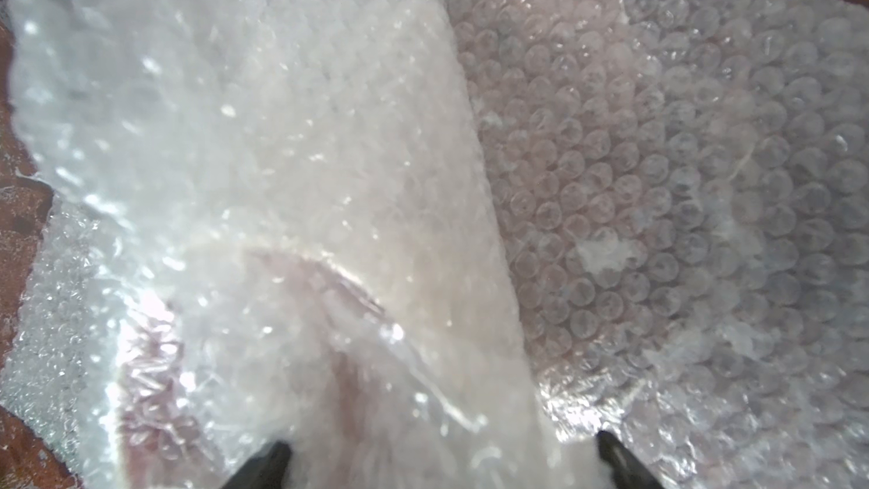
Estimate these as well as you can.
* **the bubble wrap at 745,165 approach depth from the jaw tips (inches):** 2.5
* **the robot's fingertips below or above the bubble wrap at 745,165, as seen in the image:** below
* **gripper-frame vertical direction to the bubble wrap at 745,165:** up
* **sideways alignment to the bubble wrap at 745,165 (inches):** right 4.0
